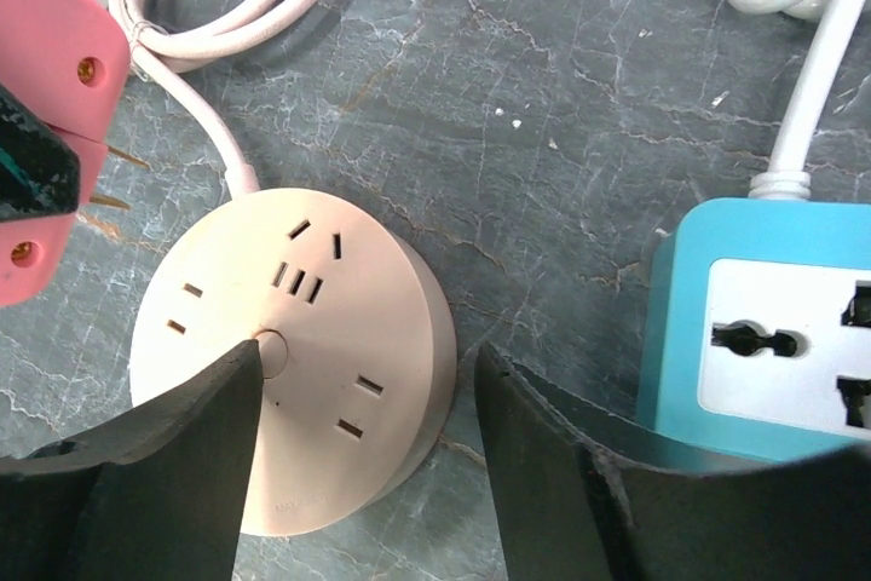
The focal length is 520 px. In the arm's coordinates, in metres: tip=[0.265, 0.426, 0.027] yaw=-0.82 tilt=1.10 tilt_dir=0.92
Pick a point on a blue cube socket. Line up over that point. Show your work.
Blue cube socket: at (789, 233)
Spot straight below the gripper: (369, 351)
Gap right in the image ≈ 0.098 m
Gap up in the image ≈ 0.022 m
Image right, in the arm's axes = (cos(yaw), sin(yaw)) = (cos(-0.82), sin(-0.82)) = (0.682, -0.731)
Image up, in the arm's axes = (-sin(yaw), cos(yaw)) = (0.731, 0.682)
Move = gap right * image right + gap up * image up = 0.098 * (0.682, -0.731) + 0.022 * (0.731, 0.682) = (0.083, -0.057) m
New position = tip + move = (0.265, 0.426) + (0.083, -0.057) = (0.348, 0.369) m
Distance to move = sqrt(0.083^2 + (-0.057)^2) = 0.101 m
Lined up before the move (within 0.02 m)? 0.101 >= 0.02, so no
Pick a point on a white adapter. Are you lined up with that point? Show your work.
White adapter: at (286, 272)
Spot straight below the gripper: (369, 351)
Gap right in the image ≈ -0.023 m
Gap up in the image ≈ 0.023 m
Image right, in the arm's axes = (cos(yaw), sin(yaw)) = (cos(-0.82), sin(-0.82)) = (0.682, -0.731)
Image up, in the arm's axes = (-sin(yaw), cos(yaw)) = (0.731, 0.682)
Move = gap right * image right + gap up * image up = -0.023 * (0.682, -0.731) + 0.023 * (0.731, 0.682) = (0.001, 0.032) m
New position = tip + move = (0.265, 0.426) + (0.001, 0.032) = (0.266, 0.458) m
Distance to move = sqrt(0.001^2 + 0.032^2) = 0.032 m
Lined up (within 0.02 m)? 0.032 >= 0.02, so no
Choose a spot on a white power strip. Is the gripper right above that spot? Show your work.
White power strip: at (795, 356)
Spot straight below the gripper: (369, 351)
Gap right in the image ≈ 0.098 m
Gap up in the image ≈ -0.004 m
Image right, in the arm's axes = (cos(yaw), sin(yaw)) = (cos(-0.82), sin(-0.82)) = (0.682, -0.731)
Image up, in the arm's axes = (-sin(yaw), cos(yaw)) = (0.731, 0.682)
Move = gap right * image right + gap up * image up = 0.098 * (0.682, -0.731) + (-0.004) * (0.731, 0.682) = (0.064, -0.074) m
New position = tip + move = (0.265, 0.426) + (0.064, -0.074) = (0.329, 0.352) m
Distance to move = sqrt(0.064^2 + (-0.074)^2) = 0.098 m
Lined up (within 0.02 m)? 0.098 >= 0.02, so no
